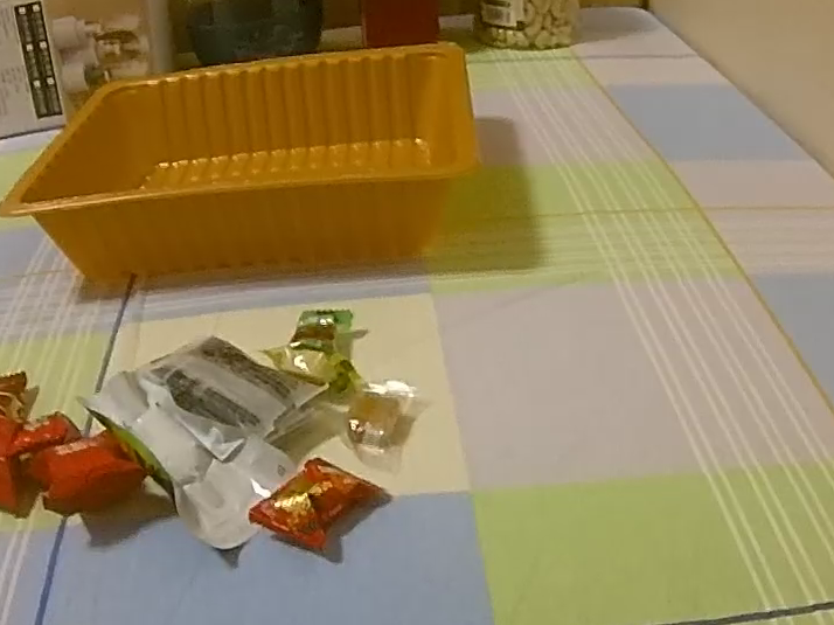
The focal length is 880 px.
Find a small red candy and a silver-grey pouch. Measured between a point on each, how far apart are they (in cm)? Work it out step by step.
Small red candy: pixel (318, 501), depth ≈ 33.3 cm
Silver-grey pouch: pixel (202, 417), depth ≈ 36.1 cm
Offset across the image ≈ 6.1 cm
Depth offset = 36.1 - 33.3 = 2.8 cm
Total distance = √(offset across the image² + depth offset²) = √(6.1² + 2.8²) = 6.7 cm
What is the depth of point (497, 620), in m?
0.30
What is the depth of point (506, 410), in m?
0.39
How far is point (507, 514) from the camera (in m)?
0.34
